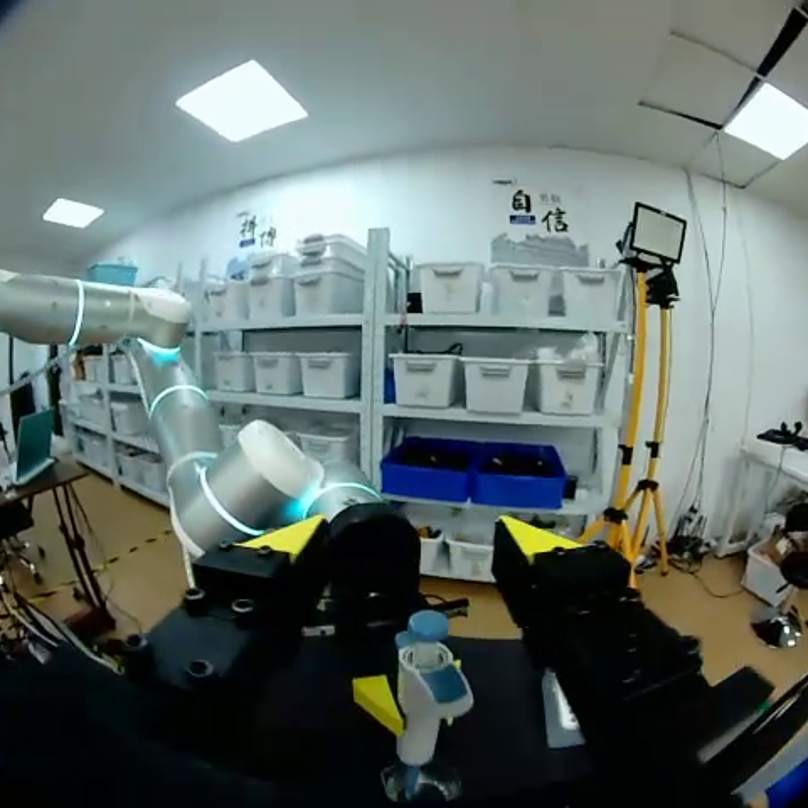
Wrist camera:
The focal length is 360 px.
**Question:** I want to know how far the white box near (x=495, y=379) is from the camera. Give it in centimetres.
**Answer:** Around 143.4 cm

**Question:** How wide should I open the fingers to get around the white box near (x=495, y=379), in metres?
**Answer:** Around 0.246 m

